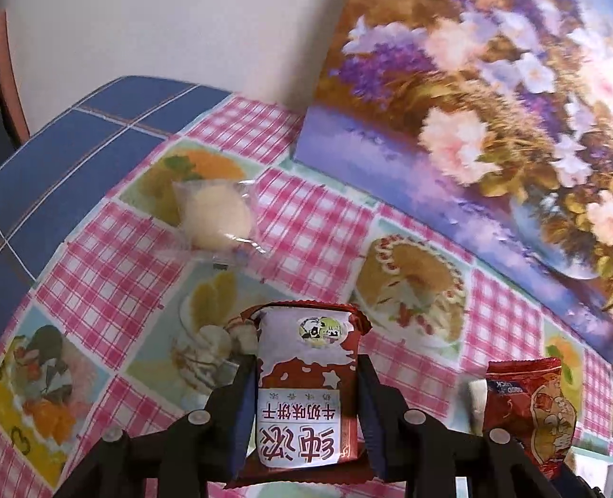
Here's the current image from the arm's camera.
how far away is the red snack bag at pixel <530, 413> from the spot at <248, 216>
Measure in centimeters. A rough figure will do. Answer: About 24 cm.
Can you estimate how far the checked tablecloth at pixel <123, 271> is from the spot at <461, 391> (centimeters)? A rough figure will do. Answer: Estimated: 31 cm.
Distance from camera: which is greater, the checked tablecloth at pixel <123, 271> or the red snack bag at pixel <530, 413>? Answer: That would be the checked tablecloth.
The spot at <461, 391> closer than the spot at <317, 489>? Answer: No
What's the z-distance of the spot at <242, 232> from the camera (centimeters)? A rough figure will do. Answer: The spot at <242, 232> sits about 23 cm away.
